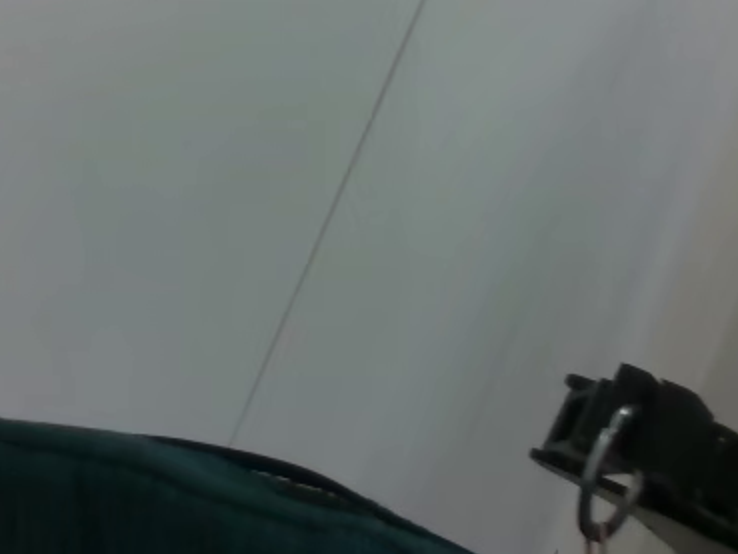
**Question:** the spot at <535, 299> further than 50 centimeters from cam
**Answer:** Yes.

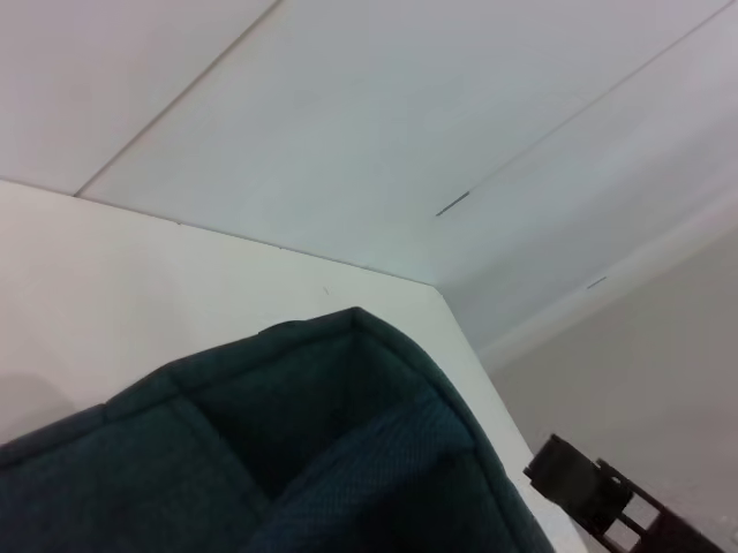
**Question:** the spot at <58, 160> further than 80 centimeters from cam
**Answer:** No.

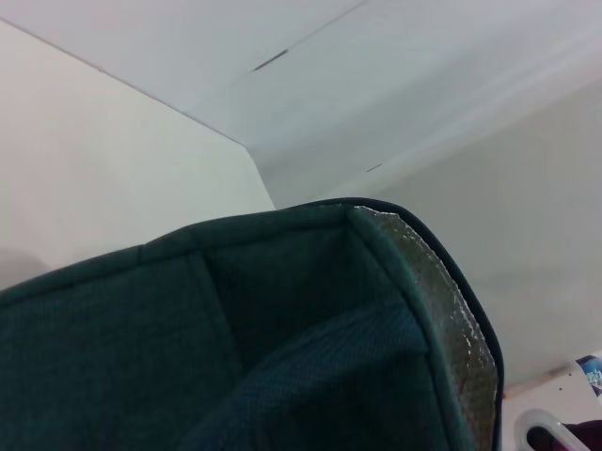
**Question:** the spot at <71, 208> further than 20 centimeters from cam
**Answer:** Yes.

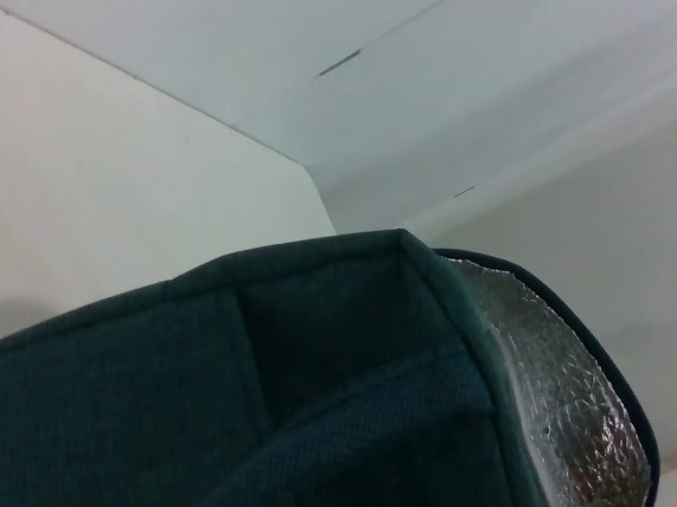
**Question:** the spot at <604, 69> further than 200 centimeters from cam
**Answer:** No.

